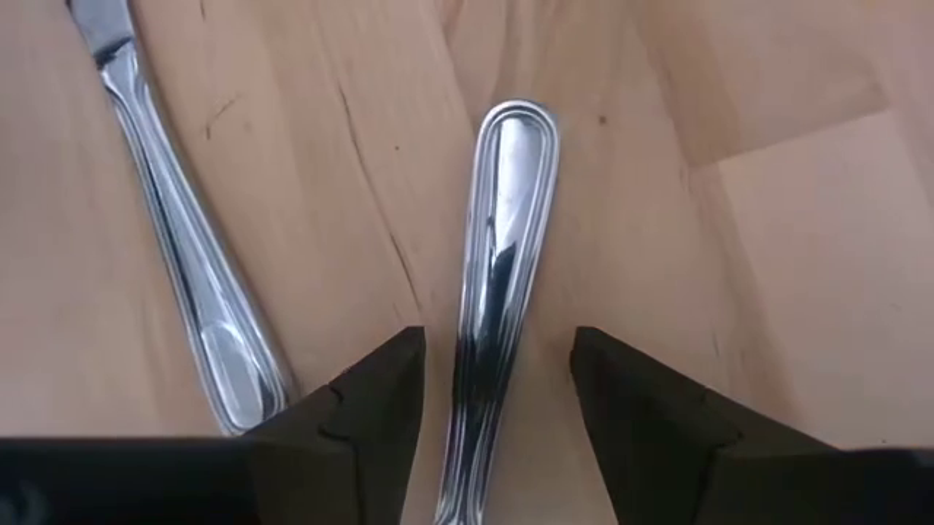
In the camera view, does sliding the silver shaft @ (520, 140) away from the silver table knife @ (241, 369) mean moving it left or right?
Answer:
right
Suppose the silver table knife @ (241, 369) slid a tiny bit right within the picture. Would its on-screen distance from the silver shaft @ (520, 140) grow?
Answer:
no
